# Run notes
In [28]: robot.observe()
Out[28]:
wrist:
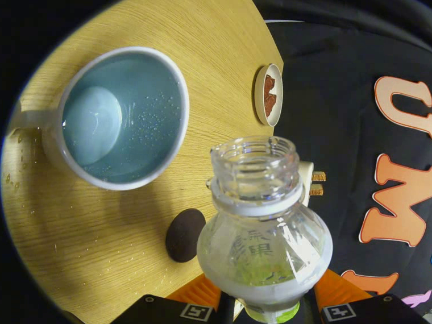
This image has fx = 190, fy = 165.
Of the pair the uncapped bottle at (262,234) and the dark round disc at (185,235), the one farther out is the dark round disc.
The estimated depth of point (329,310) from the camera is 4.6 cm.
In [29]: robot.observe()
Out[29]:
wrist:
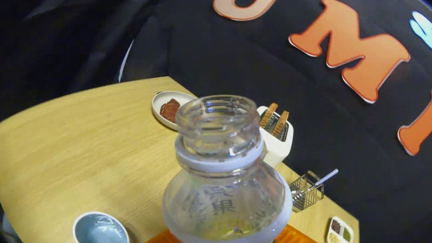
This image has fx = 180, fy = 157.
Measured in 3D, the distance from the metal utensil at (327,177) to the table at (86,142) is 63.0 cm.
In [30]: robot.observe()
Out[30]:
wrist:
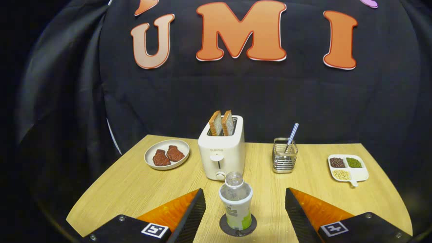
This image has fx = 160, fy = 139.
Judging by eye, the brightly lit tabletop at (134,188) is 44.4 cm from the camera.
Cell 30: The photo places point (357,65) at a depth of 39.2 cm.
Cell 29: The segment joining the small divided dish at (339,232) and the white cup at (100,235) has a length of 63.1 cm.
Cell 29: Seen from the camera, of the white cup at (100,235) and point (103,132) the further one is point (103,132).
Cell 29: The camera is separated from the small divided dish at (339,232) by 34.8 cm.
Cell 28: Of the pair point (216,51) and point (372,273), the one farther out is point (372,273).
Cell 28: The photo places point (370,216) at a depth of 42.3 cm.
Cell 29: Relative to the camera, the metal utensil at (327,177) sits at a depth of 40.5 cm.
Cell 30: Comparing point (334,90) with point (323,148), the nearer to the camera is point (334,90).
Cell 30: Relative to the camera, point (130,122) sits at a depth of 91.1 cm.
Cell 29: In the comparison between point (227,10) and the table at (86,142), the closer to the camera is the table at (86,142).
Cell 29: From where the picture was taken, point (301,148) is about 55.5 cm away.
